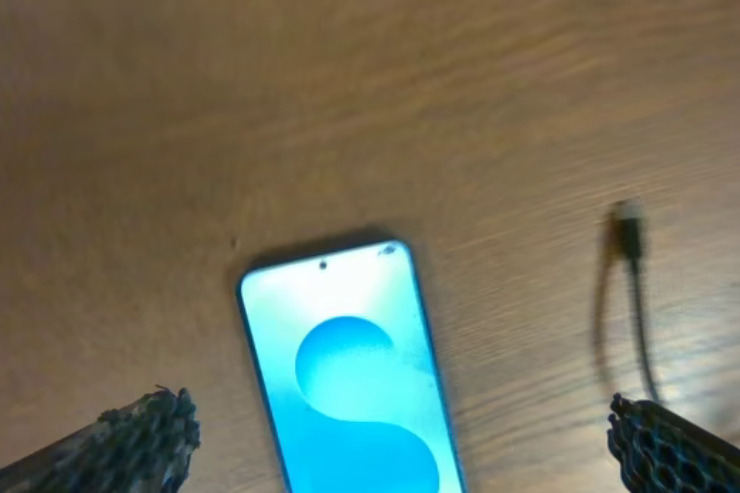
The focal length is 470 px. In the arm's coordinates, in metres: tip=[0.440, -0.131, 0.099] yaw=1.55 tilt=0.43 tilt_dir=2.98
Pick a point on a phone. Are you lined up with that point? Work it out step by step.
Phone: at (331, 305)
Where the gripper would land: (394, 327)
Gap right in the image ≈ -0.026 m
Gap up in the image ≈ 0.009 m
Image right, in the arm's axes = (cos(yaw), sin(yaw)) = (cos(1.55), sin(1.55)) = (0.021, 1.000)
Image up, in the arm's axes = (-sin(yaw), cos(yaw)) = (-1.000, 0.021)
Move = gap right * image right + gap up * image up = -0.026 * (0.021, 1.000) + 0.009 * (-1.000, 0.021) = (-0.010, -0.026) m
Goal = tip + move = (0.440, -0.131) + (-0.010, -0.026) = (0.430, -0.157) m
Length of the move = sqrt((-0.010)^2 + (-0.026)^2) = 0.028 m
Lined up (within 0.02 m)? 0.028 >= 0.02, so no
